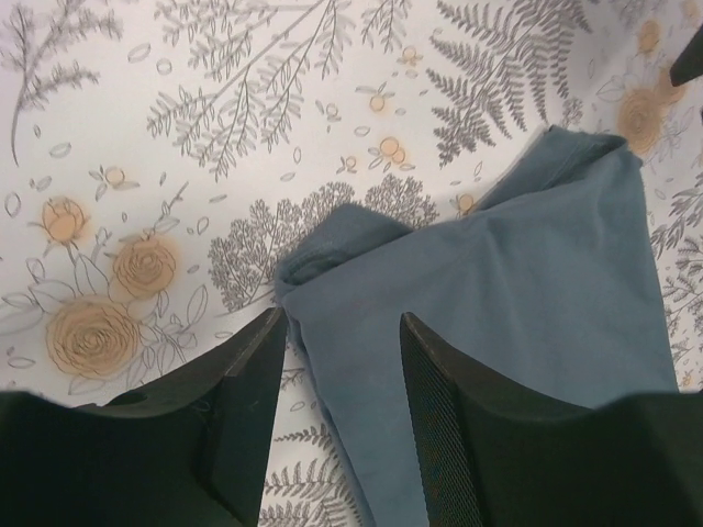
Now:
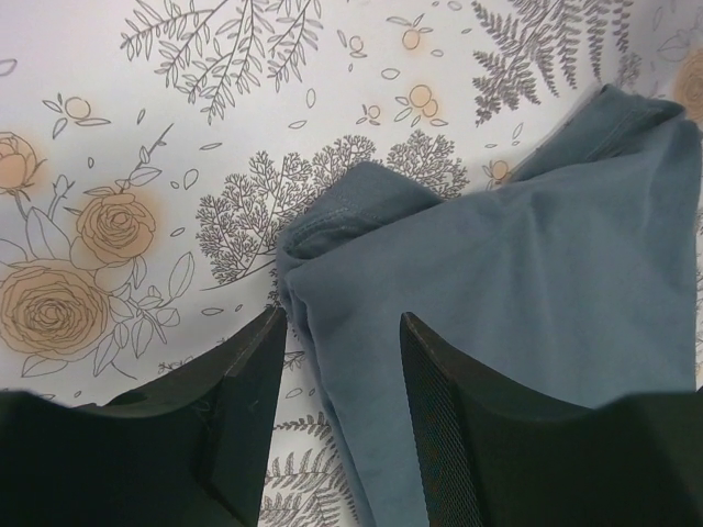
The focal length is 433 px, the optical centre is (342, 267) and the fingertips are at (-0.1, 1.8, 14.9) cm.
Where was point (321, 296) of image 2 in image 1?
[313, 316]
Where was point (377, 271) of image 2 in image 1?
[359, 292]
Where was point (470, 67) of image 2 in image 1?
[430, 121]
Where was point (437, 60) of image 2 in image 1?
[401, 118]
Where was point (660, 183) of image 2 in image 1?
[607, 204]
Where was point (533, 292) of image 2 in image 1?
[501, 305]
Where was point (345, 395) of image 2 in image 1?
[339, 403]
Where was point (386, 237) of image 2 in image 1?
[364, 263]
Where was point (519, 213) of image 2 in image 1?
[478, 237]
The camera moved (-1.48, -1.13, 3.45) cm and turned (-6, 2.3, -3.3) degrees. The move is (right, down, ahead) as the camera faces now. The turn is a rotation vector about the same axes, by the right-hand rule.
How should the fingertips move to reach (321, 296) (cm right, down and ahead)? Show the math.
Same point in image 1: (313, 316)
Lens distortion: small
Corrected for the turn = (313, 316) rotated by (6, -2.3, 3.3) degrees = (294, 268)
Parallax in y = 268 - 296 = -28 px
Pixels from centre = 268 - 267 = 1 px
Depth = (focal length * move down - pixels from centre * move ahead) / parallax = (433 * (-1.13) - 1 * 3.45) / (-28) = (-489.29 - 3.45) / (-28) = -492.74 / (-28) = 17.6 cm
Right of the camera = (x - centre x) * depth / focal length = (321 - 342) * 17.6 / 433 = -0.9 cm
Down from the camera = (y - centre y) * depth / focal length = (296 - 267) * 17.6 / 433 = 1.2 cm
Offset = (right, down, depth) - fingertips = (-0.9, 1.2, 17.6) - (-0.1, 1.8, 14.9) = (-0.8, -0.6, 2.7) cm
Between the fingers? no
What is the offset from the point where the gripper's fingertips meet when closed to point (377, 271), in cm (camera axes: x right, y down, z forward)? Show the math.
Same point in image 1: (359, 292)
Lens distortion: small
Corrected for the turn = (359, 292) rotated by (6, -2.3, 3.3) degrees = (341, 247)
Parallax in x = 341 - 377 = -36 px
Pixels from centre = 341 - 342 = -1 px
Depth = (focal length * move right - pixels from centre * move ahead) / parallax = (433 * (-1.48) - (-1) * 3.45) / (-36) = (-640.84 - (-3.45)) / (-36) = -637.39 / (-36) = 17.7 cm
Right of the camera = (x - centre x) * depth / focal length = (377 - 342) * 17.7 / 433 = 1.4 cm
Down from the camera = (y - centre y) * depth / focal length = (271 - 267) * 17.7 / 433 = 0.2 cm
Offset = (right, down, depth) - fingertips = (1.4, 0.2, 17.7) - (-0.1, 1.8, 14.9) = (1.5, -1.6, 2.8) cm
Between the fingers? no
